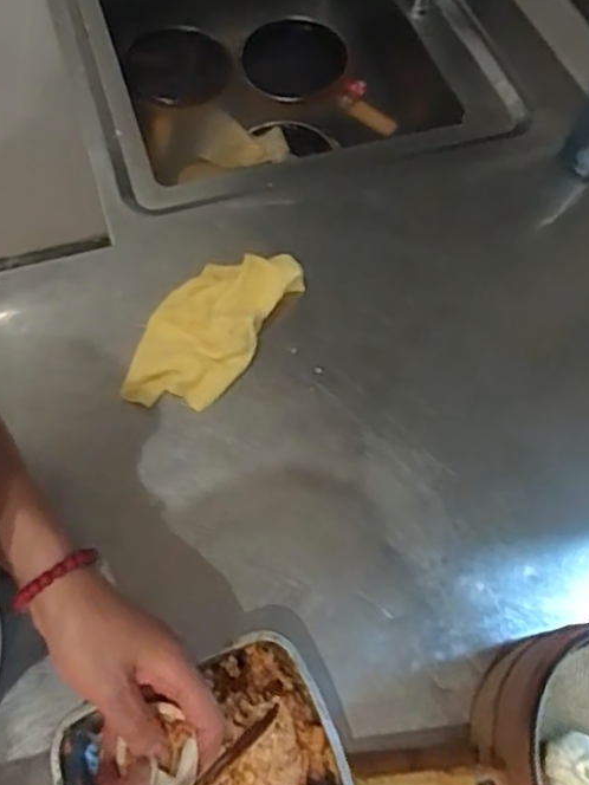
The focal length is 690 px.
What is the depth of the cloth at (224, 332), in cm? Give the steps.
Edge pixels: (257, 255), (146, 407)
True size ≈ 19.0 cm
Apparent size = sqrt((257 - 146)^2 + (407 - 255)^2) = 188 px
Distance = focal length * true size / apparent size = 690 * 19.0 / 188 = 69.7 cm
